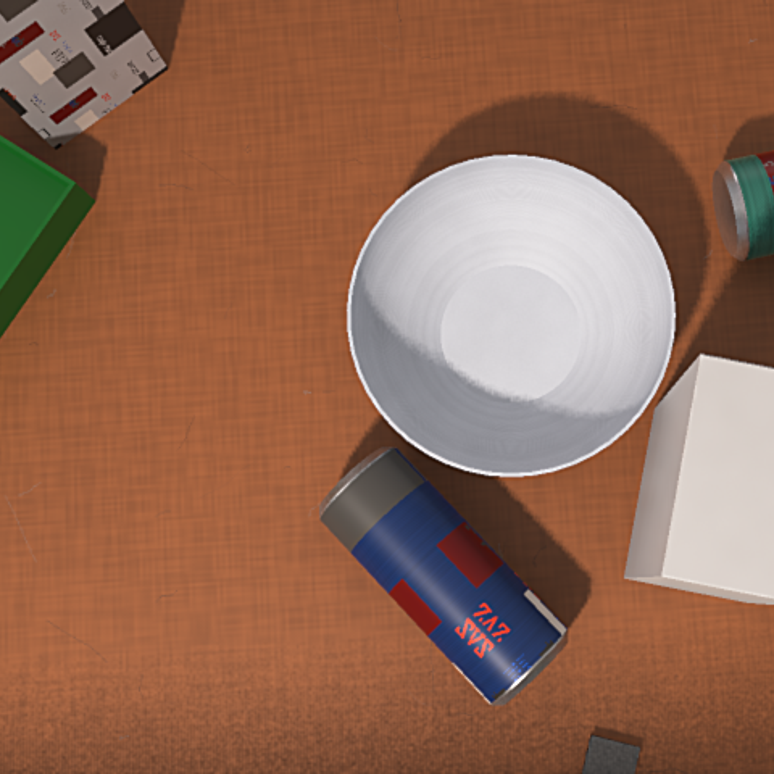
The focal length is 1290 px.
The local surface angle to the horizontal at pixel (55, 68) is 90 deg.
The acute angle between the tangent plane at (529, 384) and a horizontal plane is 0 deg.
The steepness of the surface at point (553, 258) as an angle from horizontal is 33 deg.
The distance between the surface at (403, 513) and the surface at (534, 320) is 0.134 m.
